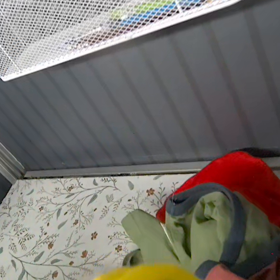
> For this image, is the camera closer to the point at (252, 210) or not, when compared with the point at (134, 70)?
yes
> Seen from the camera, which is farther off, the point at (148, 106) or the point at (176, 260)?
the point at (148, 106)
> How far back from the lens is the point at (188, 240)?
0.46 m
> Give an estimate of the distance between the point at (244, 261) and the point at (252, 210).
0.06 m
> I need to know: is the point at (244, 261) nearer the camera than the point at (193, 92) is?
yes
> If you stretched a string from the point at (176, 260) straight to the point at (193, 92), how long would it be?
0.26 m
